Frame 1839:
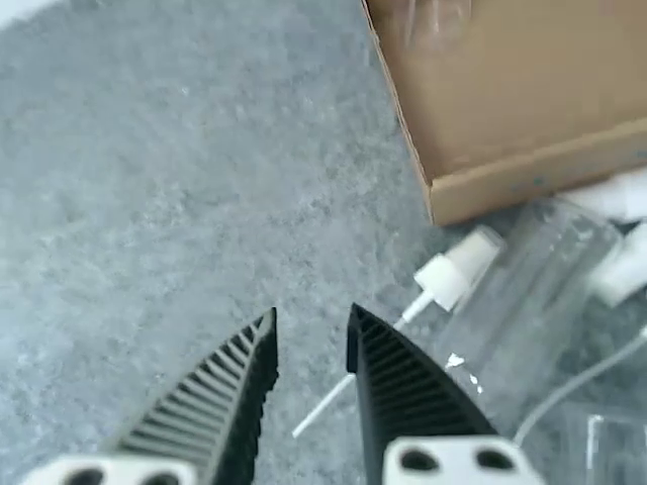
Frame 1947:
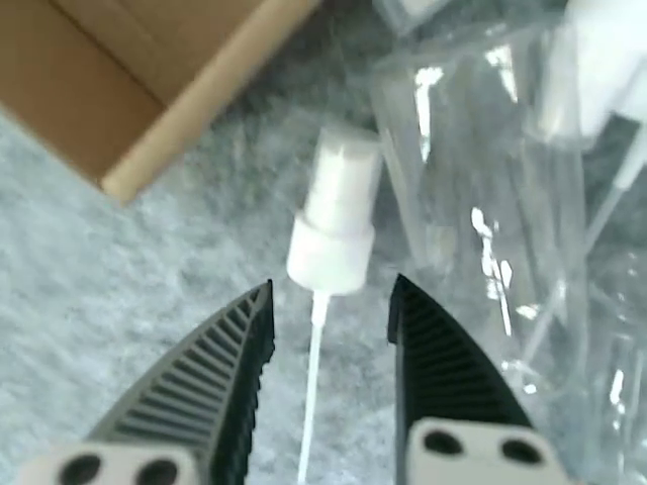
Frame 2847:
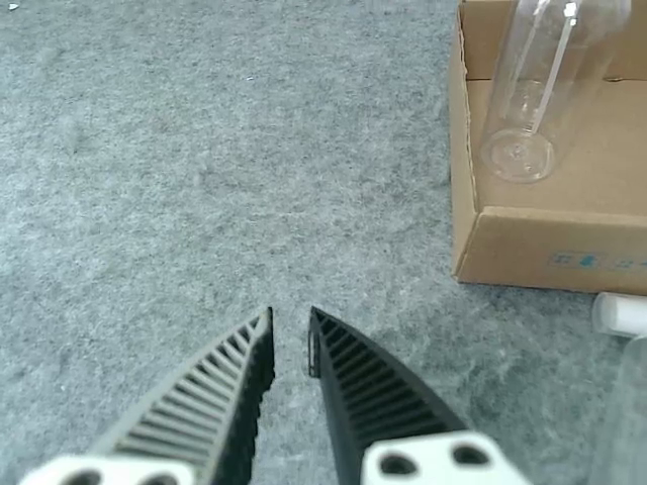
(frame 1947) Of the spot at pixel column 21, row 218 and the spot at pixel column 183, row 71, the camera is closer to the spot at pixel column 183, row 71.
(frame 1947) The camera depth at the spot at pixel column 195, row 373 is 9 cm.
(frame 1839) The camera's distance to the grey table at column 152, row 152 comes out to 28 cm.
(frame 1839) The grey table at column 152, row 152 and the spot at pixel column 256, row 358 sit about 22 cm from each other.
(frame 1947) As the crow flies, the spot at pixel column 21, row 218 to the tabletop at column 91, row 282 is 3 cm.
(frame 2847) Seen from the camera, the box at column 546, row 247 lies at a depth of 18 cm.
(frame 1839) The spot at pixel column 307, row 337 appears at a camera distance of 24 cm.
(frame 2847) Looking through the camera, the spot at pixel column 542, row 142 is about 23 cm away.
